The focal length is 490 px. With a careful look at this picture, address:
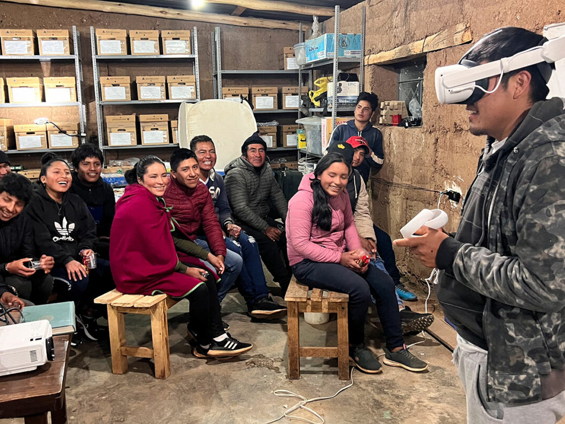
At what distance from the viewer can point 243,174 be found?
12.9 ft

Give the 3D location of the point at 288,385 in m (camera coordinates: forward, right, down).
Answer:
(2.72, 0.03, 0.96)

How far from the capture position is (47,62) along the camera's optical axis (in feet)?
18.9

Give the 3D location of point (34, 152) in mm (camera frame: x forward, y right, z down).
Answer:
(5684, -2829, -681)

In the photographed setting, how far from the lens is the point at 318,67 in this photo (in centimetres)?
541

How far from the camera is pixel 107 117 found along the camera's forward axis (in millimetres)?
5636

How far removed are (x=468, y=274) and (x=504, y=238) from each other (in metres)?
0.11

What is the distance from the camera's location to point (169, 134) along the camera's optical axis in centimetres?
588

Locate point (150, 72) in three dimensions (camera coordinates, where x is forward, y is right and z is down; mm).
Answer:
(6124, -1630, -1721)

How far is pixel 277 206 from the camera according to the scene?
164 inches

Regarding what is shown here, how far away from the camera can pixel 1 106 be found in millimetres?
5491

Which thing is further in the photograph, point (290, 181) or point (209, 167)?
point (290, 181)

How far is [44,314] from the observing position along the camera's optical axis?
208 centimetres

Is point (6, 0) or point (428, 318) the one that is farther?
point (6, 0)

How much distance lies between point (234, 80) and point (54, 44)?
212 cm

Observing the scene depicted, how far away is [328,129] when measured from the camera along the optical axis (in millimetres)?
4799

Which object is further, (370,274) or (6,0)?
(6,0)

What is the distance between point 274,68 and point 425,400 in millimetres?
5015

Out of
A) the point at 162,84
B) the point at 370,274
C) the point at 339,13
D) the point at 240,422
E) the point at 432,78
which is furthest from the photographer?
the point at 162,84

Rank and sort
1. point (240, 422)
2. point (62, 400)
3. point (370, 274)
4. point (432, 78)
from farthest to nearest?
point (432, 78) → point (370, 274) → point (240, 422) → point (62, 400)

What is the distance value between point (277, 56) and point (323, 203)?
4.16 meters

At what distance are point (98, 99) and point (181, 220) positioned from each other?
2997mm

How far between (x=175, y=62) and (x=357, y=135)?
3.07 meters
